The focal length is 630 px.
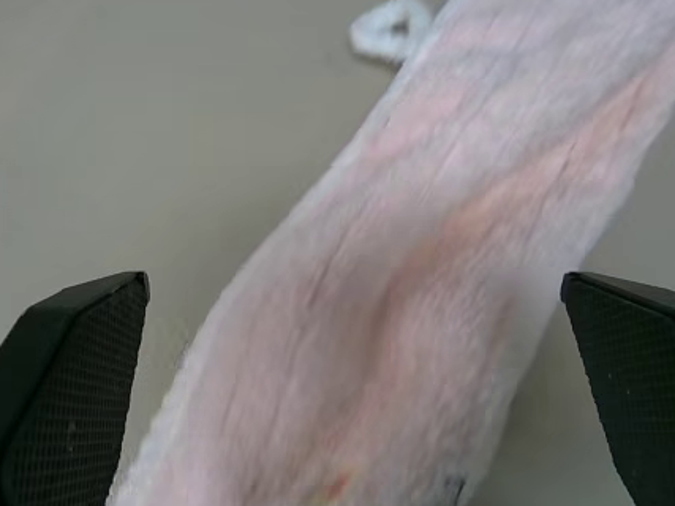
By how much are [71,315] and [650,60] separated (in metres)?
0.186

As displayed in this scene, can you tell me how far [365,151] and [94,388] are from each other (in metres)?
0.157

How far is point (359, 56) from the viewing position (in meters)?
0.251

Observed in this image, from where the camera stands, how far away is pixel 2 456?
0.184ft

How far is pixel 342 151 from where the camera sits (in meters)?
0.228

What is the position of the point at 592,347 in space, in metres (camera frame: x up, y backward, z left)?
(-0.015, -0.101, -0.040)

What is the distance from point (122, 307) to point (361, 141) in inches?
5.88

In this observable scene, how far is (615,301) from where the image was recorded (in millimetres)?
93

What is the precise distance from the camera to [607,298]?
95 mm

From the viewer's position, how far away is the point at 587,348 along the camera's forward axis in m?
0.103

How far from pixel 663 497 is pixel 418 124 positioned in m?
0.155

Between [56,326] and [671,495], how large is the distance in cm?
7.7

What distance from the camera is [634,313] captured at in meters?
0.088

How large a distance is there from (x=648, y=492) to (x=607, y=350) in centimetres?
2.0

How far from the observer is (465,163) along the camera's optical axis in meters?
0.196

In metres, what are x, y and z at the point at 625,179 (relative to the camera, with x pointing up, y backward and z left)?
(0.020, -0.177, -0.079)

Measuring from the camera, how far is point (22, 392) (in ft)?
0.202

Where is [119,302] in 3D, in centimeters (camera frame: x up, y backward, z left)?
(-0.7, -8.9, 3.2)
